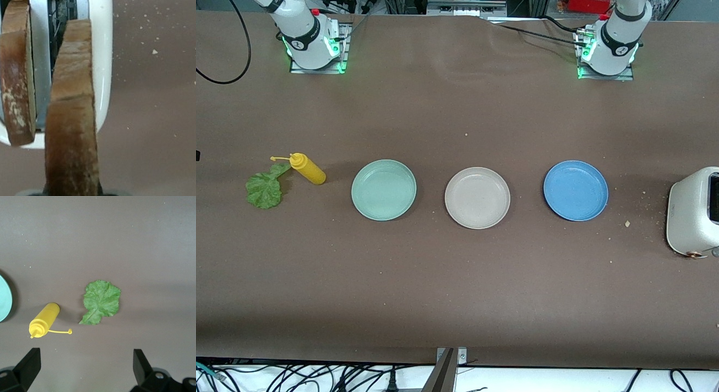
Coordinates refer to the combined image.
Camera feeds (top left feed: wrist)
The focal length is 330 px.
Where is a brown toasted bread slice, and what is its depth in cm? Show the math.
Pixel: (74, 98)
Endpoints: (46, 123), (94, 123)
Span in pixels = 94 − 46 = 48 px
Physical span ≈ 1.8 cm
Distance = focal length × physical span ÷ span in pixels = 330 × 1.8 ÷ 48 = 12.4 cm
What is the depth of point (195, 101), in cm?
49.6
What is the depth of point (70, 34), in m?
0.182
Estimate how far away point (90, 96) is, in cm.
12.5
